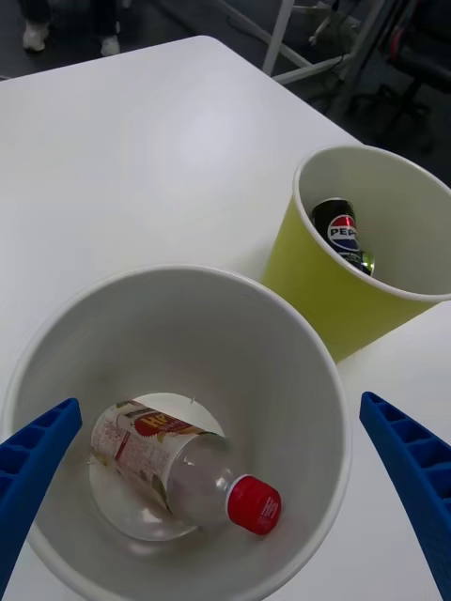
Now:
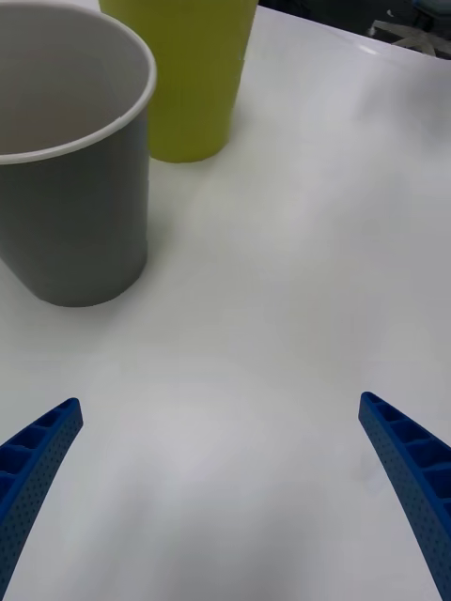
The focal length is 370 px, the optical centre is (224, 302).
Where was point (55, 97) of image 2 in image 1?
[207, 338]
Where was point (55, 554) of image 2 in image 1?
out of view
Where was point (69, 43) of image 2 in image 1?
[250, 317]
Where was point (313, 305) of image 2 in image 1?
out of view
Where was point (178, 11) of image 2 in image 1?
[372, 295]
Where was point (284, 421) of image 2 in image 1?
out of view
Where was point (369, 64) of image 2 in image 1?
out of view
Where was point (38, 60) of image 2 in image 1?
[207, 313]
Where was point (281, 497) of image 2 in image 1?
out of view
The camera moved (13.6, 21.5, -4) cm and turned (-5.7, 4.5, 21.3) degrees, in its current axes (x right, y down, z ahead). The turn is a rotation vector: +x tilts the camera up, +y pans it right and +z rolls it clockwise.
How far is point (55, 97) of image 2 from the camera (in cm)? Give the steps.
Match in image 1: (207, 338)
Lens distortion: small
Corrected for the turn = (207, 338) rotated by (5.7, -4.5, -21.3) degrees = (186, 311)
Disparity in y = 311 − 97 = 214 px
Pixels from centre = 311 − 302 = 9 px
Depth = (focal length × move down − pixels from centre × move ahead) / disparity = (370 × 21.5 − 9 × (-4)) / 214 = (7955 − (-36)) / 214 = 7991 / 214 = 37.3 cm
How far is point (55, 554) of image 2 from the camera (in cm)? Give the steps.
Match in image 1: out of view, so can't triangulate
Depth ≈ 31.1 cm
